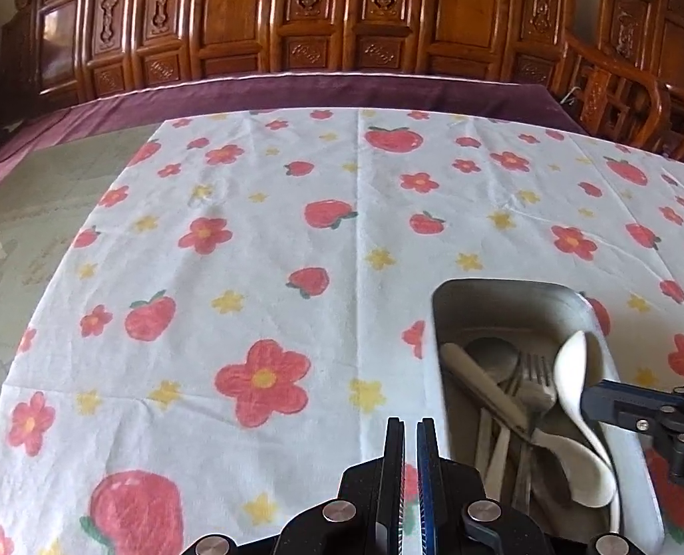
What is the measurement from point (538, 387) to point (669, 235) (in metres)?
0.371

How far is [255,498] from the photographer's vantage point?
0.725 feet

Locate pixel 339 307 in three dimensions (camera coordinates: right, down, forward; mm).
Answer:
(-2, 24, 327)

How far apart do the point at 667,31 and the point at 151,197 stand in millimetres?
1598

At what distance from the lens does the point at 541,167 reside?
506mm

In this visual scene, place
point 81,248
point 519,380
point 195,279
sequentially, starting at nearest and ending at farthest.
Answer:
point 519,380, point 195,279, point 81,248

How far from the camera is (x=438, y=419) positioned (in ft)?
0.684

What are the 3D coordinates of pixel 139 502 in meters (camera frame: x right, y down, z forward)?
(-0.140, 0.139, 0.216)

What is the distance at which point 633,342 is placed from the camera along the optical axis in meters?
0.295

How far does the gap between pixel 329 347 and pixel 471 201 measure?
0.245 metres

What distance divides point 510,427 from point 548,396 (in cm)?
3.4

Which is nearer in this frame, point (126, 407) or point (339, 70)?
point (126, 407)

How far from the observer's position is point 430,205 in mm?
427

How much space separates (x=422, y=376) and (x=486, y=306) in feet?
0.231

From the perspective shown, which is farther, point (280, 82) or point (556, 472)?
point (280, 82)

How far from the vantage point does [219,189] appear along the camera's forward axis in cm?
45.7

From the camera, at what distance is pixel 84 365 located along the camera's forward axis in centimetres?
29.1

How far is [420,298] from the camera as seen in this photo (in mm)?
333

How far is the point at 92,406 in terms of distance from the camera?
0.265 m

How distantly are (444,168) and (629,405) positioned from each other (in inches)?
15.28

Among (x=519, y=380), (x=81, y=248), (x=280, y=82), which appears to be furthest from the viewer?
(x=280, y=82)

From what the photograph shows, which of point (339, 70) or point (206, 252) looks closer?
point (206, 252)

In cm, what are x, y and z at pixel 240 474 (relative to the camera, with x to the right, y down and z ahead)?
(-6.8, 12.1, 23.3)
